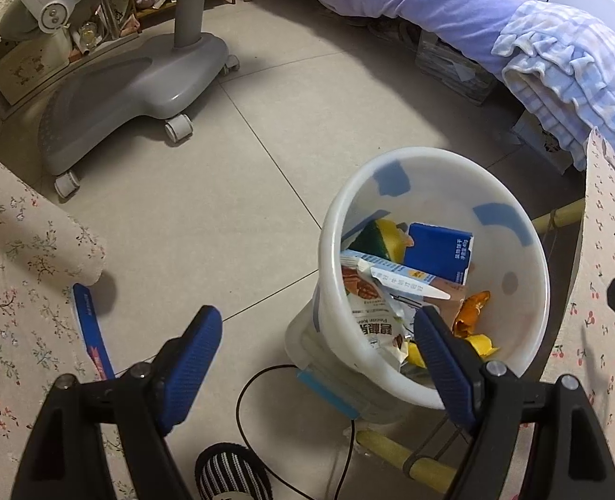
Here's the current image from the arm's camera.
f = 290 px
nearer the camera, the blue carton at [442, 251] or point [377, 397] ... blue carton at [442, 251]
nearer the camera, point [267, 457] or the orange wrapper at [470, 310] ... orange wrapper at [470, 310]
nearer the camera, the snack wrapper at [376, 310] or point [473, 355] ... point [473, 355]
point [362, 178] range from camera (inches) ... 7.0
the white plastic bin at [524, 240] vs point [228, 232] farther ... point [228, 232]
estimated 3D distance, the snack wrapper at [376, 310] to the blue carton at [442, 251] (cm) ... 7.3
